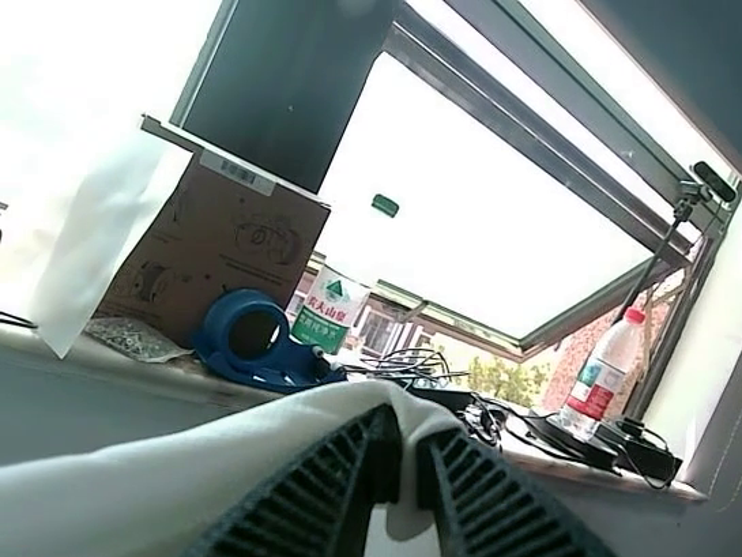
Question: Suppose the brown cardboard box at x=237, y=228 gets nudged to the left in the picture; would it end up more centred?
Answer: no

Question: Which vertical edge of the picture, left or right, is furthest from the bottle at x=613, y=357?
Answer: left

